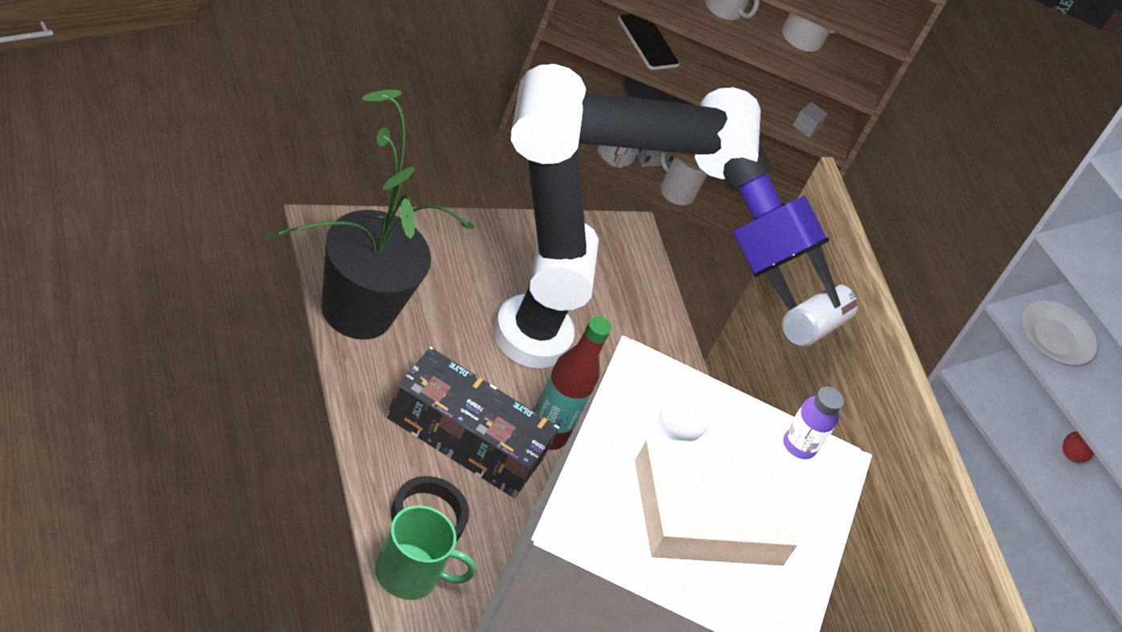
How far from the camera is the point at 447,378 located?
8.614 feet

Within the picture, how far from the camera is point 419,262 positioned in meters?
2.66

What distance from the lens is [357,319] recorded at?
267.1 cm

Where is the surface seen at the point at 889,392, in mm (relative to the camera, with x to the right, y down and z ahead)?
(468, 109, 2878)

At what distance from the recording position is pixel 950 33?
507.3 cm

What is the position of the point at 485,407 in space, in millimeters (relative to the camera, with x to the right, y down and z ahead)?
(-98, 118, 2614)

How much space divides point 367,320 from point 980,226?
2.32m

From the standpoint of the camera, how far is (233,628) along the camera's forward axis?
338.7 cm

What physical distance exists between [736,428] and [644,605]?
0.879 feet

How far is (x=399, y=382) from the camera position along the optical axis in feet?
8.82

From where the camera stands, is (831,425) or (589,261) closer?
(831,425)

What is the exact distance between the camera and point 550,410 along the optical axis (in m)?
2.64

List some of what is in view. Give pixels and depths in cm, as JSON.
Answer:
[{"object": "bottle", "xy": [813, 423], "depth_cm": 219.9}]

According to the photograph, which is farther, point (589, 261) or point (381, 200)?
point (381, 200)

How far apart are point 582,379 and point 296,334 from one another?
1.35m

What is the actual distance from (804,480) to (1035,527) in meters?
1.99

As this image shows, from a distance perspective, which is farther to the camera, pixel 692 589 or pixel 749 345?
pixel 749 345

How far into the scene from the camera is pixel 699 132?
2.63 meters
